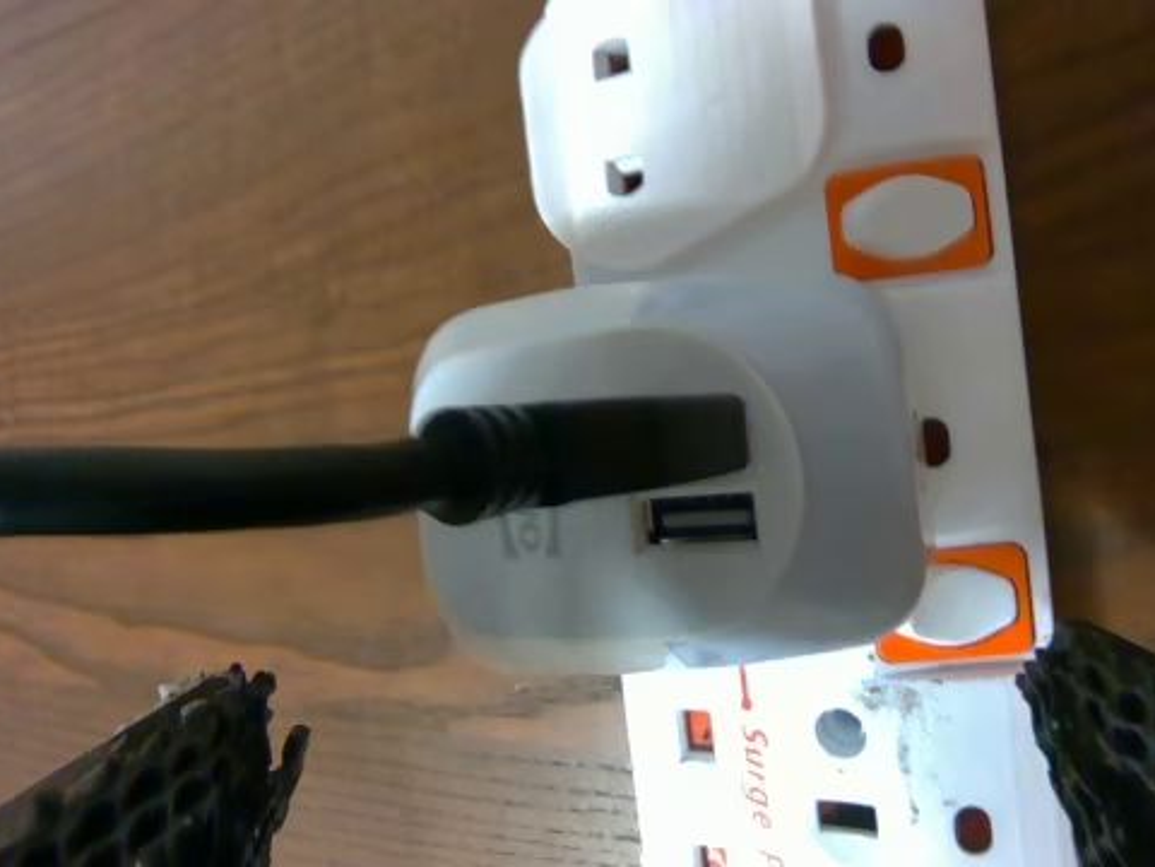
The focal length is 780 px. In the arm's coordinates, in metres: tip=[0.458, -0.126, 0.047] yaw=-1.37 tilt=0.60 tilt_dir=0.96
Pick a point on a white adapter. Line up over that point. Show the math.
White adapter: at (744, 567)
Going straight down, the gripper lands at: (703, 652)
Gap right in the picture ≈ 0.016 m
Gap up in the picture ≈ 0.020 m
Picture right, in the arm's axes = (cos(yaw), sin(yaw)) = (cos(-1.37), sin(-1.37)) = (0.199, -0.980)
Picture up, in the arm's axes = (-sin(yaw), cos(yaw)) = (0.980, 0.199)
Move = gap right * picture right + gap up * picture up = 0.016 * (0.199, -0.980) + 0.020 * (0.980, 0.199) = (0.023, -0.012) m
Target = tip + move = (0.458, -0.126) + (0.023, -0.012) = (0.481, -0.138) m
Distance to move = sqrt(0.023^2 + (-0.012)^2) = 0.026 m
Lined up before moving (within 0.02 m)? 0.026 >= 0.02, so no
